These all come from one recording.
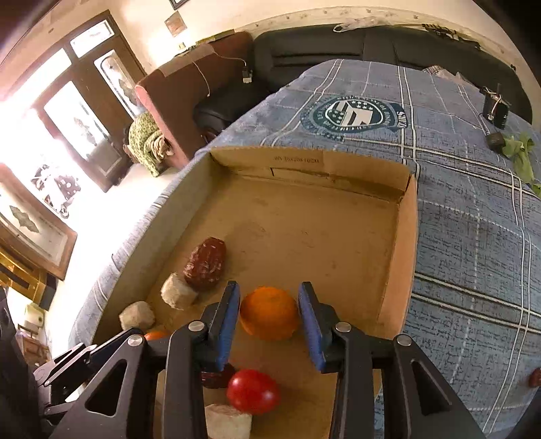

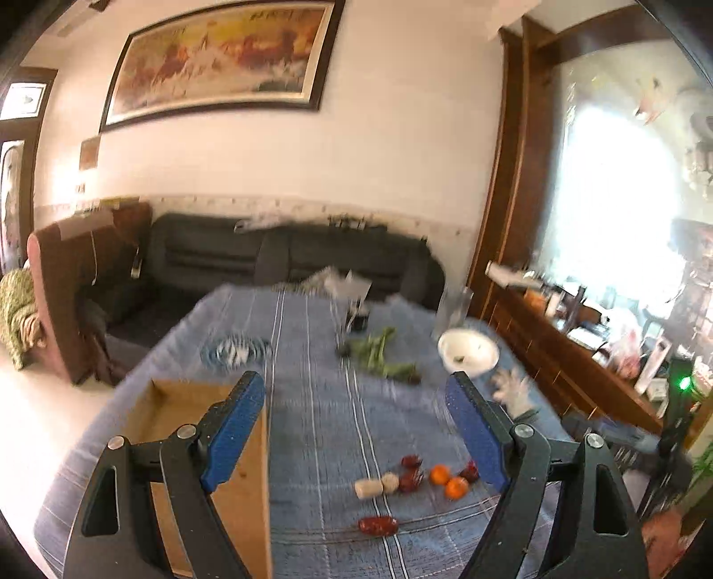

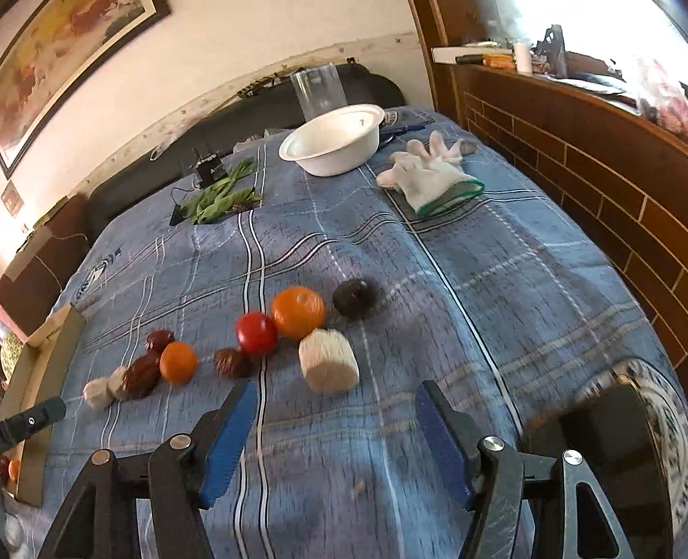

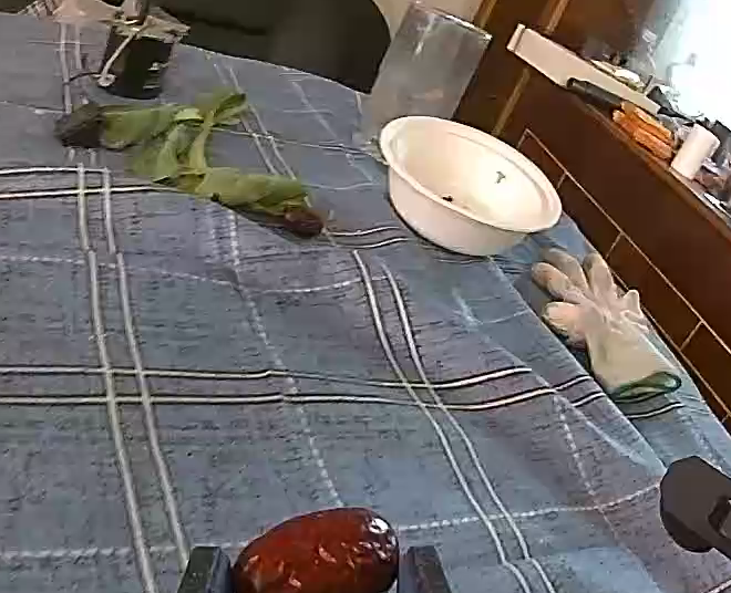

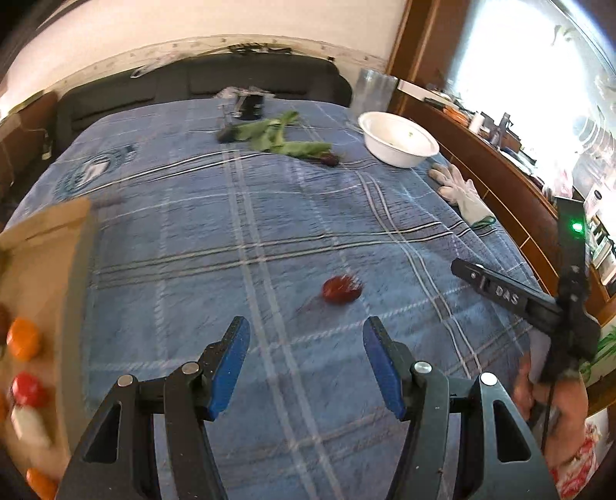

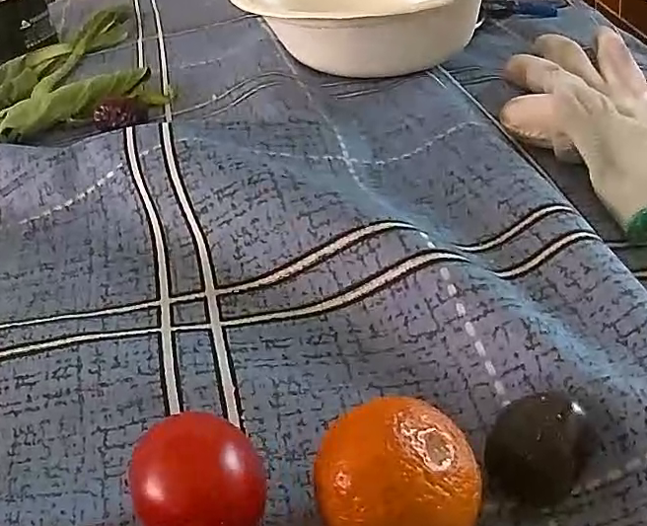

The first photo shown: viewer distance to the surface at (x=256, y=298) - 11.4 cm.
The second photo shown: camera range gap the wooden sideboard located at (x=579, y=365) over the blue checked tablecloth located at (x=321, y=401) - 16.7 cm.
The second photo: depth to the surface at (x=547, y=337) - 79.3 cm.
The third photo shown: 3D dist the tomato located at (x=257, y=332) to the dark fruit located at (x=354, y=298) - 6.6 cm.
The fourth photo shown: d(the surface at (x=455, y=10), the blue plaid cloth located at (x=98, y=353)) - 163.3 cm.
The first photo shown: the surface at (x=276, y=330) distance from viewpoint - 10.5 cm.
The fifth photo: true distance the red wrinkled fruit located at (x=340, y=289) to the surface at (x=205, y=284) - 10.3 cm.
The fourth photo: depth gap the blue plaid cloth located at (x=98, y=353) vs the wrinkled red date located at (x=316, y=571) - 17.0 cm.
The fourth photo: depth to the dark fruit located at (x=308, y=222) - 43.7 cm.
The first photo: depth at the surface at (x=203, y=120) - 117.4 cm.
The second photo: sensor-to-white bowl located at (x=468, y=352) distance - 63.5 cm.
